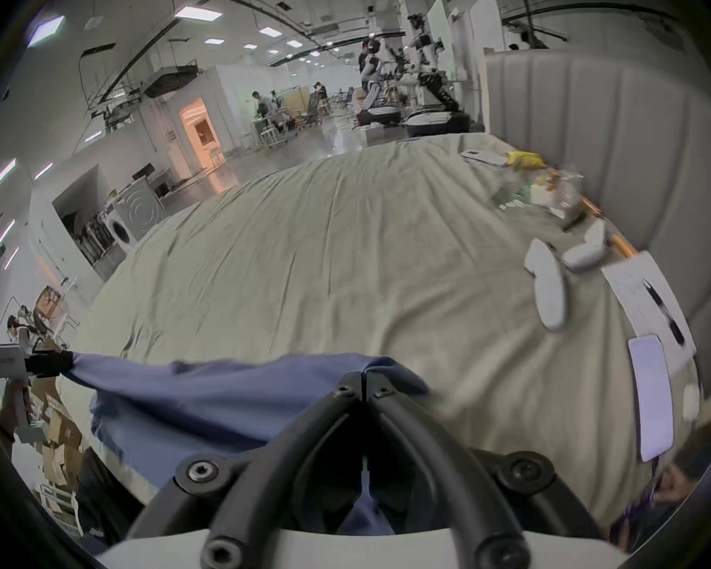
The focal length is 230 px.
pixel (x=473, y=324) z-depth: 24.9 cm.
lens-to-pixel (x=531, y=317) distance: 23.0 cm.
pixel (x=207, y=198) vs pixel (x=288, y=117) nearer camera: Pixel (x=207, y=198).
pixel (x=430, y=327) distance from pixel (x=531, y=317): 13.1 cm.
line length pixel (x=288, y=117) to pixel (x=207, y=198): 585.7 cm.
